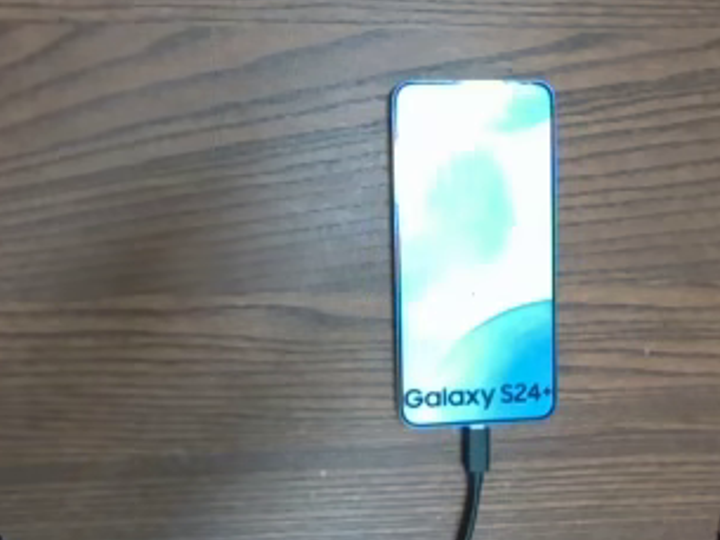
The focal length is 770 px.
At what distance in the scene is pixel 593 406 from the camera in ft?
1.22

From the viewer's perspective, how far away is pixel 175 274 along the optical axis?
34.4 centimetres

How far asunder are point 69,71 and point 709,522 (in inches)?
14.71

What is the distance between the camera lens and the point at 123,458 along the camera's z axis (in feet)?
1.13

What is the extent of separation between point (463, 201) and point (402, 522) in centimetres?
15.4

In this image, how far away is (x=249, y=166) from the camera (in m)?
0.34

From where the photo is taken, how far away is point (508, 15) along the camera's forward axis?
0.36m

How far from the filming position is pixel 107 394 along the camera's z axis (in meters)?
0.34

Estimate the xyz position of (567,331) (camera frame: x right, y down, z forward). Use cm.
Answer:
(10.0, 3.0, 36.9)

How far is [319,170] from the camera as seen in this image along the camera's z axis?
349 millimetres

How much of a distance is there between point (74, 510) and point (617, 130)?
0.31 meters

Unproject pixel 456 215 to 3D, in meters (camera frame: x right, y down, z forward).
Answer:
(0.044, -0.024, 0.348)

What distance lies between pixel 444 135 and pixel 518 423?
141 mm

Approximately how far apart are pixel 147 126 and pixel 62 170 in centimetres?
4.2

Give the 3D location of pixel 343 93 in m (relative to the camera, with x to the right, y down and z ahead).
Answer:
(-0.007, -0.080, 0.348)

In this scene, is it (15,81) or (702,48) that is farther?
(702,48)

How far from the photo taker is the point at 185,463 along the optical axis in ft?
1.14

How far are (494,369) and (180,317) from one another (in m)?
0.14

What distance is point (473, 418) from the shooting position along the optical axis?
355 mm

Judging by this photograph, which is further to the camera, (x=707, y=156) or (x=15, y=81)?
(x=707, y=156)

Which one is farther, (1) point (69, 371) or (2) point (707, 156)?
(2) point (707, 156)
